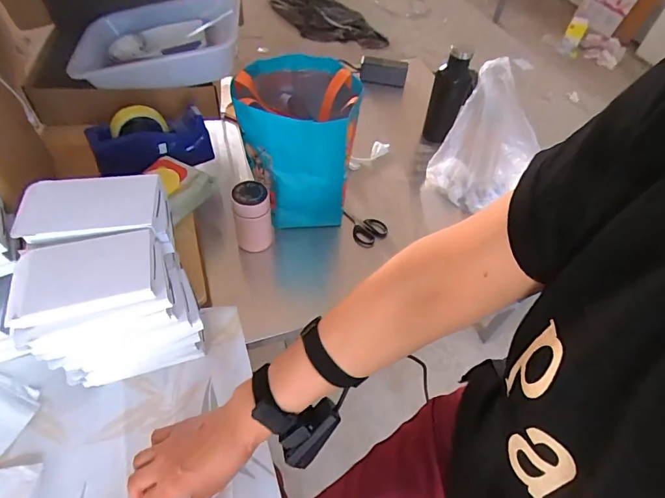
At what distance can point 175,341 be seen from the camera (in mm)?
527

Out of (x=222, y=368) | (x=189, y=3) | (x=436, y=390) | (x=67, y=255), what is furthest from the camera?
(x=189, y=3)

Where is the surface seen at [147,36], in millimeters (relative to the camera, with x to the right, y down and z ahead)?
(-420, -482, 925)

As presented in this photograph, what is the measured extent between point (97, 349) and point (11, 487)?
0.18m

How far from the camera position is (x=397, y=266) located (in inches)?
14.56

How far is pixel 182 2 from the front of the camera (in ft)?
3.33

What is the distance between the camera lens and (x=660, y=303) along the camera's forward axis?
204 mm

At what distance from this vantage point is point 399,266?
0.37m

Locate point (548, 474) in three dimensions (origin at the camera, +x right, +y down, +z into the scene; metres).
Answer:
(0.139, 0.146, 0.263)

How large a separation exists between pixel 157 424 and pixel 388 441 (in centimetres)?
29.4

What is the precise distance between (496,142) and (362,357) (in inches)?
24.10

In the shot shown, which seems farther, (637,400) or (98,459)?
(98,459)

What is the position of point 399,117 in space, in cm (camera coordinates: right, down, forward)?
(22.1, -43.0, 133.6)

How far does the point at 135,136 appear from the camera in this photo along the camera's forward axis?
739 millimetres

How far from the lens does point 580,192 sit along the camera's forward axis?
0.808 feet

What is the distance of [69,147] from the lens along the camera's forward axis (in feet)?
2.80

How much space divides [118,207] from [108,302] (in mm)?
172

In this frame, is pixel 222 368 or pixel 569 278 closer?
pixel 569 278

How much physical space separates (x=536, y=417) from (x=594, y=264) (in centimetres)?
10.6

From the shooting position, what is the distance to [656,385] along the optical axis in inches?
7.83

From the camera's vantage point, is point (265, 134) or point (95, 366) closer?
point (95, 366)

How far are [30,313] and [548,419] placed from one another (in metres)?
0.47

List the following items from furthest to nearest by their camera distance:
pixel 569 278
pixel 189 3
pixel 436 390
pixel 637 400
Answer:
pixel 189 3 → pixel 436 390 → pixel 569 278 → pixel 637 400
